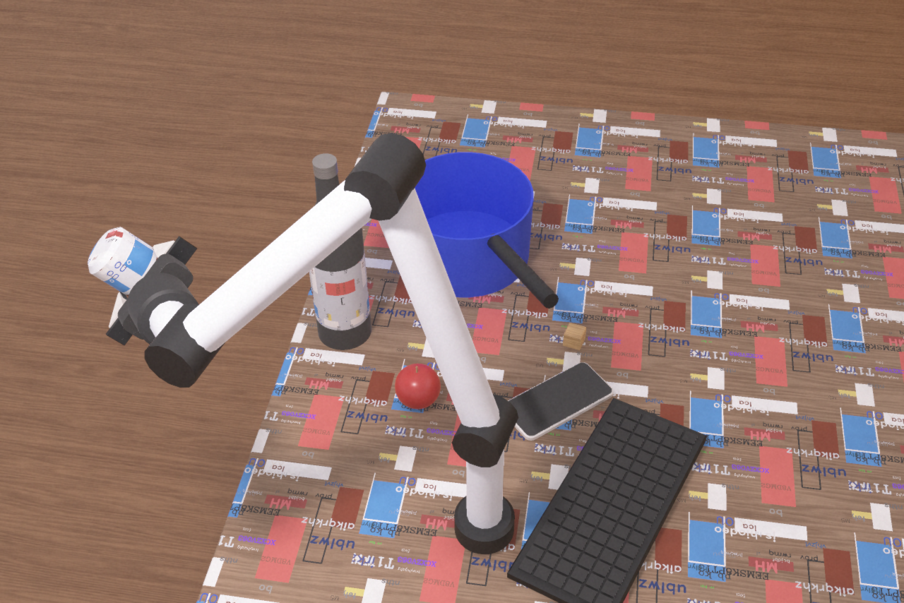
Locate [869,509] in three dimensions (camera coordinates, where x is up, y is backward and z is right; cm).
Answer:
(-25.2, -133.6, 50.7)

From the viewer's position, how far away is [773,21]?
11.806 ft

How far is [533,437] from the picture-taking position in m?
1.41

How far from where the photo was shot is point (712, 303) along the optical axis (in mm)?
1589

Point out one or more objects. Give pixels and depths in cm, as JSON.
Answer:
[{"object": "pot", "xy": [480, 210], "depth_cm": 173.3}, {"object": "block", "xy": [574, 336], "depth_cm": 151.3}]

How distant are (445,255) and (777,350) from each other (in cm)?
47.9

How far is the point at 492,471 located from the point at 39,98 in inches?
103.42

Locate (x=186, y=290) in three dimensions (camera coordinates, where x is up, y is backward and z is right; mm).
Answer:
(11, -1108, -268)

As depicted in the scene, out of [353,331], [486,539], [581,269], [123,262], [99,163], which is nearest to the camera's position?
[123,262]

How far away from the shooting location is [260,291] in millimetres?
1002

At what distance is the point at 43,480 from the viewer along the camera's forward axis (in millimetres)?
2335

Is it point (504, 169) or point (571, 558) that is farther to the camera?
point (504, 169)

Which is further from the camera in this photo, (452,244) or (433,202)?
(433,202)

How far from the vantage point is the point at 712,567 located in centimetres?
128.2

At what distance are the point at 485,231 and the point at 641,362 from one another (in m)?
0.34

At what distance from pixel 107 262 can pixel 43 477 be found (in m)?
1.32

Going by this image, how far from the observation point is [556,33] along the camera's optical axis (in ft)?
11.70

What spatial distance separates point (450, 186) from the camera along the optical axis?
5.580 feet
